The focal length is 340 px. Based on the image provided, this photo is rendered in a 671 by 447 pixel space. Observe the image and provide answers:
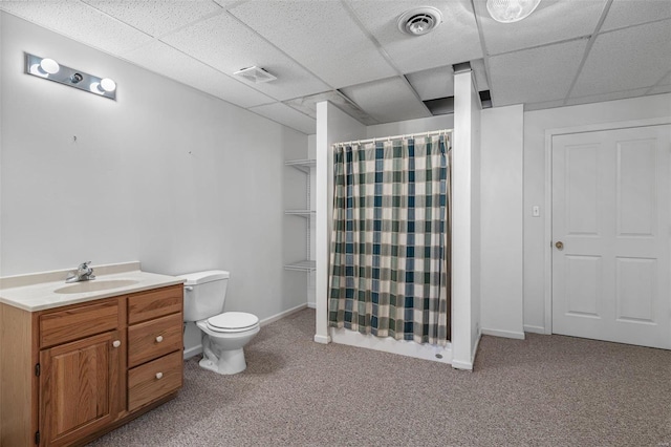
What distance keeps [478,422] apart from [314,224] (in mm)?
2913

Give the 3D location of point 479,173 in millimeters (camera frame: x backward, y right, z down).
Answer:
(-3373, 1431, -494)

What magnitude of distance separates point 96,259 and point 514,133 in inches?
144

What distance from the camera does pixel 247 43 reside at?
2.13 meters

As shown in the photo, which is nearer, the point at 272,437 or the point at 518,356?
the point at 272,437

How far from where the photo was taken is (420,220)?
2.79 metres

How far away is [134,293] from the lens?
1.92m

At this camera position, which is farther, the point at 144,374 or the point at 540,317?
the point at 540,317

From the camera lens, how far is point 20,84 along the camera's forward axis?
1.88 m

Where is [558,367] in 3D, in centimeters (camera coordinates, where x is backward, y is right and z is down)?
(-264, 173, 112)

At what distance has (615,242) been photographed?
3.14m

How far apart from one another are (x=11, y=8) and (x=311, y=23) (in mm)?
1582

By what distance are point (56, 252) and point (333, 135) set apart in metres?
2.29

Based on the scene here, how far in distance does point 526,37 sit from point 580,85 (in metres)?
1.12

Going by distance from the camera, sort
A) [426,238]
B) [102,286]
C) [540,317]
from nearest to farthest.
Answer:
[102,286] → [426,238] → [540,317]

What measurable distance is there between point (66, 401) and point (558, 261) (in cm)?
393

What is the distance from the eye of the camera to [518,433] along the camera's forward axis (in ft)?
6.05

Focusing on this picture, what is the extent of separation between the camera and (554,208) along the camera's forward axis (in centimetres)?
336

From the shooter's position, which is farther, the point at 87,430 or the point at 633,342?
the point at 633,342

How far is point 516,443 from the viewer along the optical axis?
1.77 metres

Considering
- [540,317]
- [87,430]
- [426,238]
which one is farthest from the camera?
[540,317]

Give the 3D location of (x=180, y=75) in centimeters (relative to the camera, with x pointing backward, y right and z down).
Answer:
(-260, -118, -113)

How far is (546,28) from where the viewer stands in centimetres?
195
